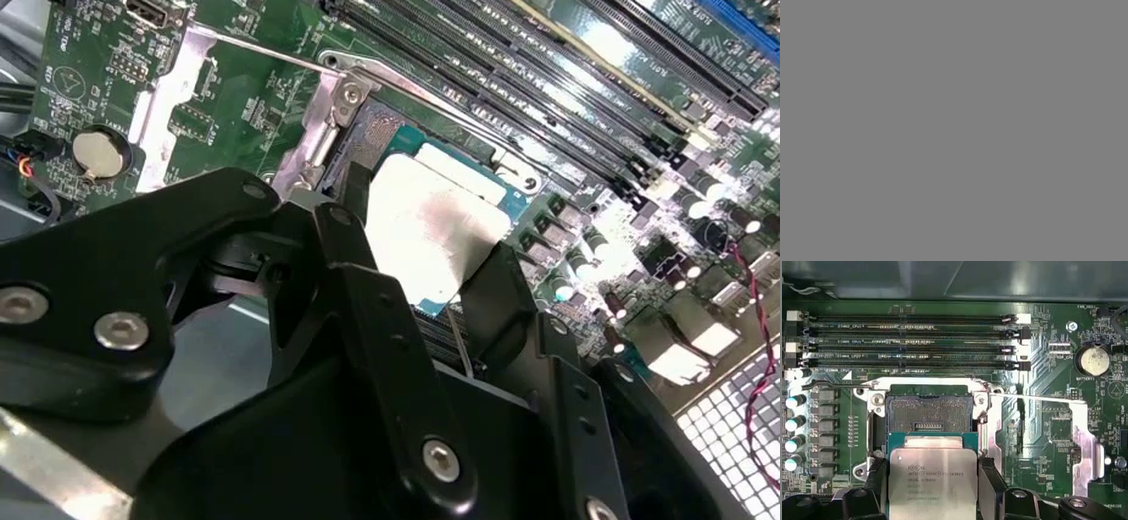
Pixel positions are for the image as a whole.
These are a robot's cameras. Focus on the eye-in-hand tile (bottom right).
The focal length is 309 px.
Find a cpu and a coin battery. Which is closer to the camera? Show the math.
Cpu: pixel (931, 484), depth ≈ 15.0 cm
Coin battery: pixel (1091, 360), depth ≈ 21.0 cm
Comparison: 15.0 < 21.0
Answer: cpu
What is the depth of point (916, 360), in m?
0.21
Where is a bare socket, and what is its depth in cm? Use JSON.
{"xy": [929, 413], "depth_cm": 21.1}
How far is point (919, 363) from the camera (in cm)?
21.2
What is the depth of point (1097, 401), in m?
0.22
